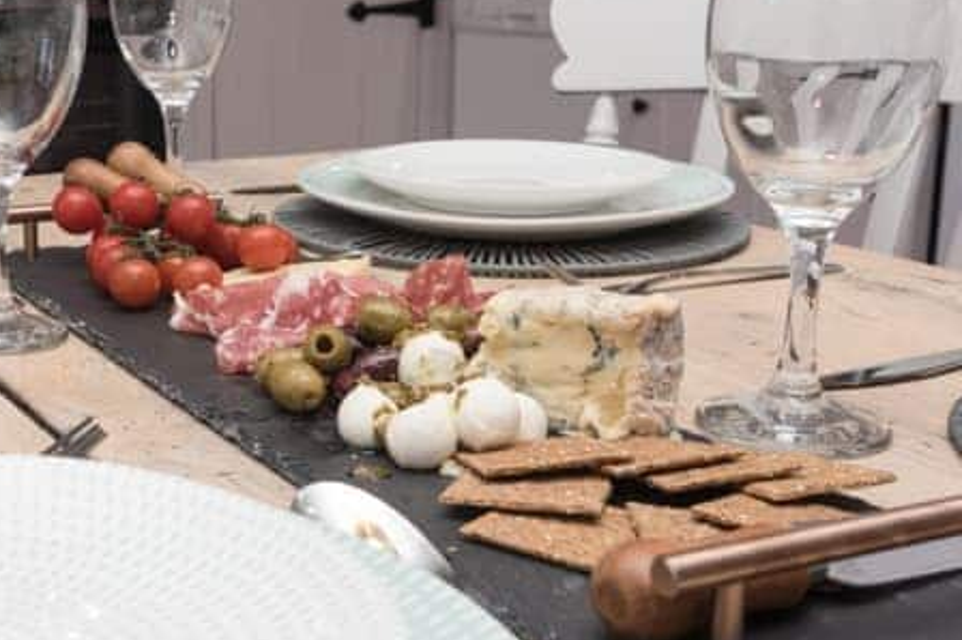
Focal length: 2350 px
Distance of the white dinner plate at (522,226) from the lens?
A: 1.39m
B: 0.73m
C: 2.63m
A

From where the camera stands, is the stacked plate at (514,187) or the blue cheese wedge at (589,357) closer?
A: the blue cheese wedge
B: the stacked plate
A

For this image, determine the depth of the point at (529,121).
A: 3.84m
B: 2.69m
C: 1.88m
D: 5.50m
A

